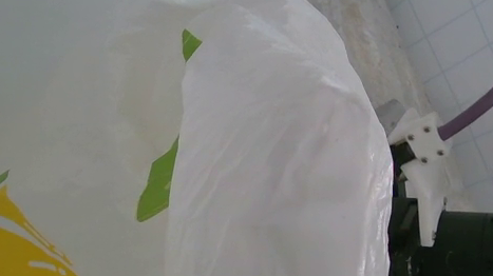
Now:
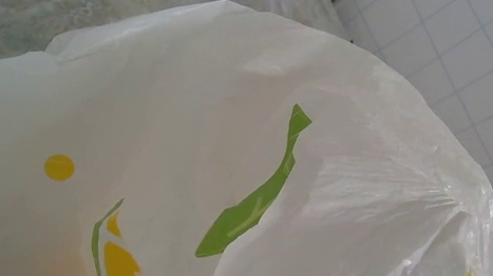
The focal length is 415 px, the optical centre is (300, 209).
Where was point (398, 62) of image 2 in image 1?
[445, 49]
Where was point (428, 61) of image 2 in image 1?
[477, 49]
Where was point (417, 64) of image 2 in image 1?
[465, 52]
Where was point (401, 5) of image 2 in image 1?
out of view
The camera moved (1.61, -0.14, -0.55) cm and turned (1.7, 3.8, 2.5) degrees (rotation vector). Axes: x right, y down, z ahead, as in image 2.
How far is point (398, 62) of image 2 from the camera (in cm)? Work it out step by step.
Match in image 1: (445, 49)
Lens distortion: small
Corrected for the turn = (445, 49) rotated by (-1.7, -3.8, -2.5) degrees = (407, 61)
Shift in x = 407 − 398 = 9 px, too small to triangulate
Depth ≈ 77.9 cm
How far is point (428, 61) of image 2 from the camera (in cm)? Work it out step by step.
Match in image 1: (477, 49)
Lens distortion: small
Corrected for the turn = (477, 49) rotated by (-1.7, -3.8, -2.5) degrees = (437, 60)
Shift in x = 437 − 428 = 9 px, too small to triangulate
Depth ≈ 75.1 cm
